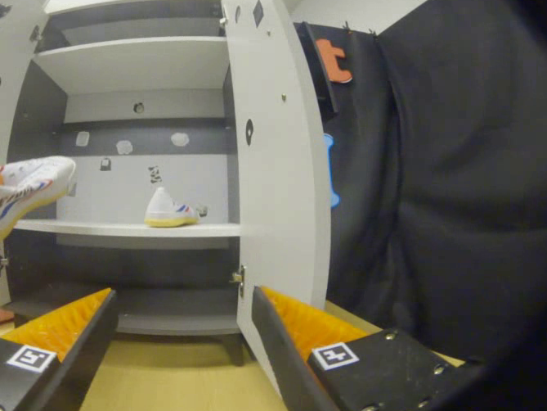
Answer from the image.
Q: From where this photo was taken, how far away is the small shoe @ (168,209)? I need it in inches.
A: 16.0 inches
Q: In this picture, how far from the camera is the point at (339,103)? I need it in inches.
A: 39.4 inches
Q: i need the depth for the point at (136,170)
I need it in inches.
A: 24.6 inches
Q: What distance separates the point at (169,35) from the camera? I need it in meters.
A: 0.569 meters
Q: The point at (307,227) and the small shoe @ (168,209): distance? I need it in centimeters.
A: 28.4 centimeters
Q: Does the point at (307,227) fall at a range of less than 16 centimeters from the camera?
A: no
